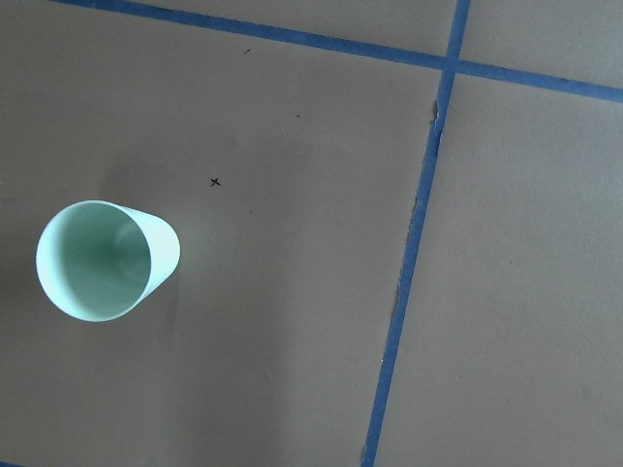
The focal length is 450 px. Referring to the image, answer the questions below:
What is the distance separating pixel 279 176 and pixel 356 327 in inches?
5.38

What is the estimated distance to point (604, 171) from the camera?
0.35 meters

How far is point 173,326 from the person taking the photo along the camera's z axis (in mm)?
370

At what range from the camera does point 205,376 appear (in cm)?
37.1

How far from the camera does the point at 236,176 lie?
361 millimetres

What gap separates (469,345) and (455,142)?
0.535 ft

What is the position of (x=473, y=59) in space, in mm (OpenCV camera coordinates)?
(125, -134, 351)

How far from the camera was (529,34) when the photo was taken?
1.142 feet

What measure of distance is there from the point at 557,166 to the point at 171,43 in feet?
1.05

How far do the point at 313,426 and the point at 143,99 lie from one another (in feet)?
0.98

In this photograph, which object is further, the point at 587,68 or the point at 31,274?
the point at 31,274

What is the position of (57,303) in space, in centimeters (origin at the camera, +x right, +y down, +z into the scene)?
(-16.3, 4.6, 28.8)

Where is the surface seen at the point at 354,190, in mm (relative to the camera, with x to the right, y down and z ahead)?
(34, -33, 359)

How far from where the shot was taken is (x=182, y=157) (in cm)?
36.2

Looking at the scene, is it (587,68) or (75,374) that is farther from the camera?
(75,374)

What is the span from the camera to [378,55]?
0.35 m

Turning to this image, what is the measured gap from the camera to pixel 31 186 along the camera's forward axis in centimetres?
36.7

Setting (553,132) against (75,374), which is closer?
(553,132)

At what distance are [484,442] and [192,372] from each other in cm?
24.6

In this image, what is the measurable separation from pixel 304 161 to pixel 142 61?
151mm

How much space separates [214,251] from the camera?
0.36m
